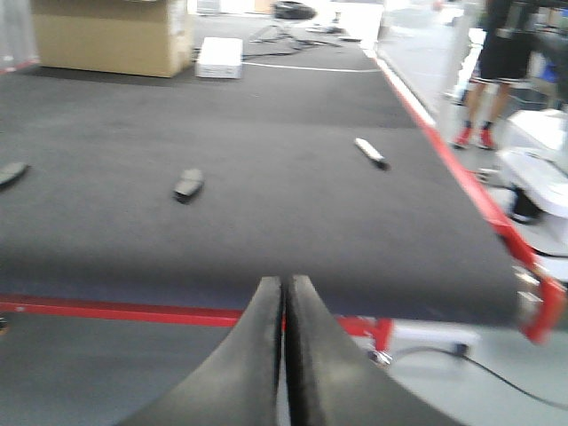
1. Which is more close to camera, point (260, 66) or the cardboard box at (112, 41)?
cardboard box at (112, 41)
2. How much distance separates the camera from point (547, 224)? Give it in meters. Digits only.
1.54
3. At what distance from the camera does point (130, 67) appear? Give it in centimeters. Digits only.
143
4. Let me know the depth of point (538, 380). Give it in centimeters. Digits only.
133
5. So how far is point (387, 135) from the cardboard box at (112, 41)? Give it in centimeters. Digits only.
93
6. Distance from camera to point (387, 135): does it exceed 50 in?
no
